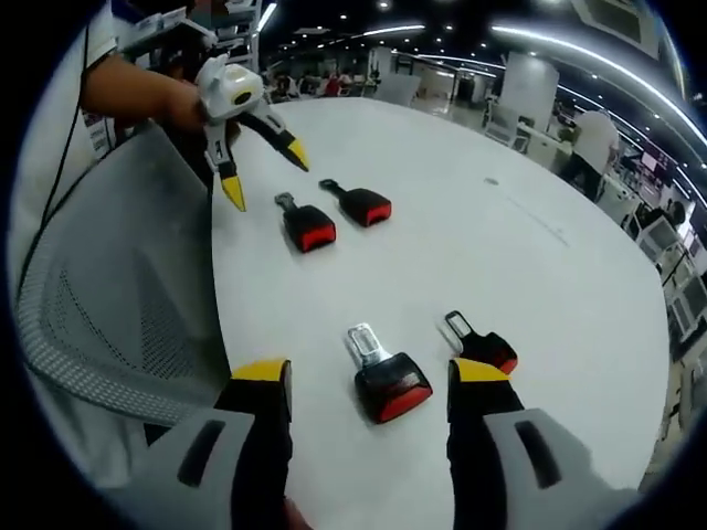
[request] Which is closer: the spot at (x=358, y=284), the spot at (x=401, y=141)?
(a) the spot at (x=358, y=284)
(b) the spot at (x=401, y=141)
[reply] a
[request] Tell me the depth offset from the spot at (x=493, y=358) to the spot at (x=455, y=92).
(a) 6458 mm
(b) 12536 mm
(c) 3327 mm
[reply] c
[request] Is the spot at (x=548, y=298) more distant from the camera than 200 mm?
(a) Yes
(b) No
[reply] a
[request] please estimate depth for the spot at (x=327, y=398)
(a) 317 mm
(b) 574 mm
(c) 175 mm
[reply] c
